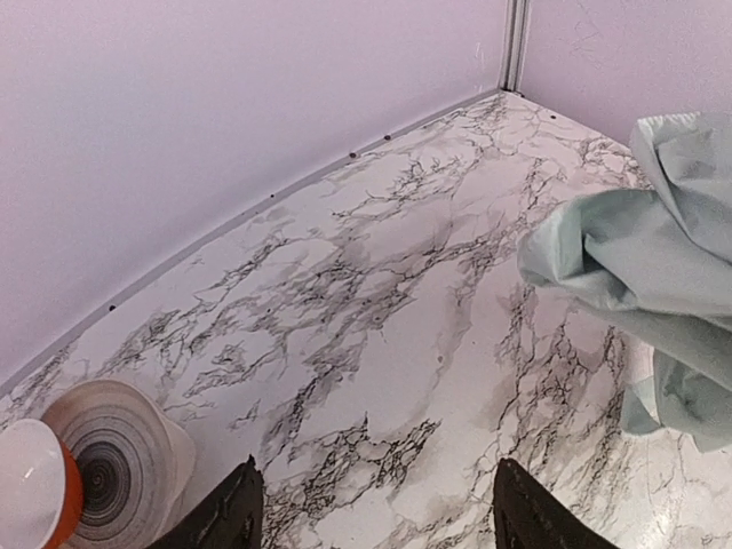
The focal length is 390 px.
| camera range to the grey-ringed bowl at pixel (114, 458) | 25.8 cm |
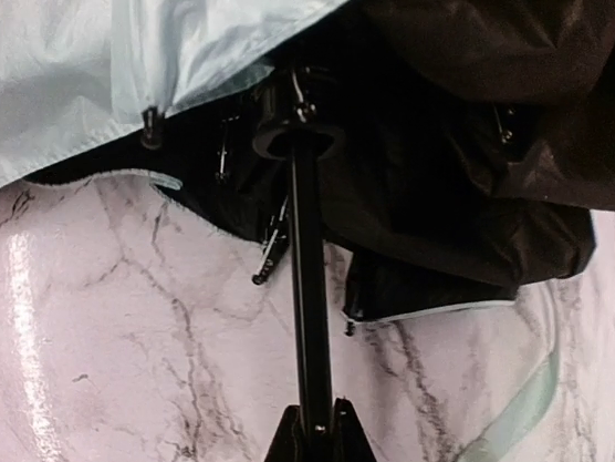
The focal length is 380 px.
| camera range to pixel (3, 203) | 14.0 cm |
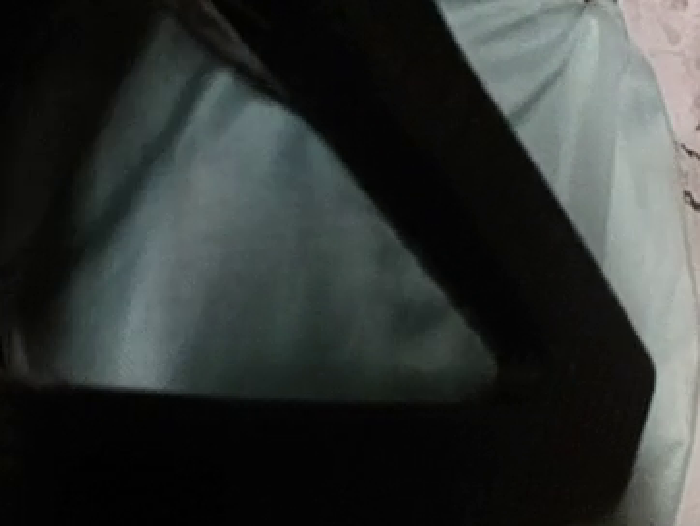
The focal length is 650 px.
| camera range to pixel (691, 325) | 8.2 cm |
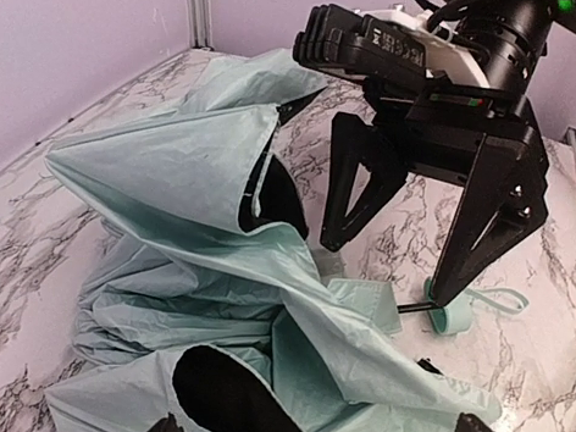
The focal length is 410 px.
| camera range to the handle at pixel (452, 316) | 29.7 cm |
